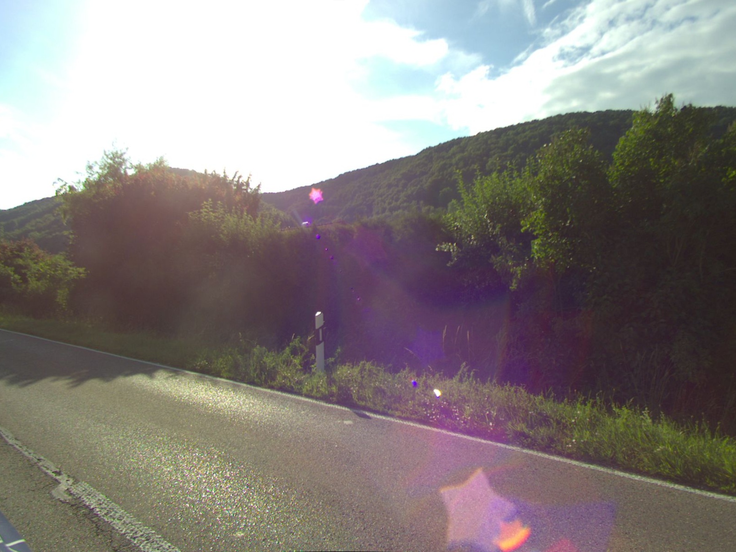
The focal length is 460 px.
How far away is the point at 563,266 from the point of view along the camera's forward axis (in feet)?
22.2

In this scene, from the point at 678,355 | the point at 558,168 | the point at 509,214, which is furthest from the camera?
the point at 509,214

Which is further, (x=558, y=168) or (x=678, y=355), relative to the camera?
(x=558, y=168)

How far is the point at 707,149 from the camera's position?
22.4 feet

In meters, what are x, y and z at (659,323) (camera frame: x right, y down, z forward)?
(3.56, 0.56, 5.83)

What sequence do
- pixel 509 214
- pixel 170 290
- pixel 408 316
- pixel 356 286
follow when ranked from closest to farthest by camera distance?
pixel 509 214, pixel 408 316, pixel 356 286, pixel 170 290

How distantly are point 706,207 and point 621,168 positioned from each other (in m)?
1.88

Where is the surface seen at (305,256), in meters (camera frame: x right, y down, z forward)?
(-1.76, -0.51, 12.76)

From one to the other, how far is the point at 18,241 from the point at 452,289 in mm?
32353

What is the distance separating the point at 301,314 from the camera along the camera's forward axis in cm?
1315

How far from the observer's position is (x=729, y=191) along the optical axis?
5854mm

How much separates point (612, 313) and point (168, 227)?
16784mm

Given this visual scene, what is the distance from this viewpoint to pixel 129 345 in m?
10.3

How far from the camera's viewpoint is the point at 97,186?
22839 millimetres

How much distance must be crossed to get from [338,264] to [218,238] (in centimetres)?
538

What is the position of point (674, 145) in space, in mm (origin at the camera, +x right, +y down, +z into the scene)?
(4480, -1866, 7004)

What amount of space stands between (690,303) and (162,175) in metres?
19.8

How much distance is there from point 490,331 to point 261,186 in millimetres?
20176

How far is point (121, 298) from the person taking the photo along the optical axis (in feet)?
60.0

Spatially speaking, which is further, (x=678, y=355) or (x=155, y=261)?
(x=155, y=261)

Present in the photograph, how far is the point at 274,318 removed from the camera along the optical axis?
45.4ft

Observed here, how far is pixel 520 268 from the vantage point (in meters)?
7.05

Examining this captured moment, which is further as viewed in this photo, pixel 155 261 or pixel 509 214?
pixel 155 261
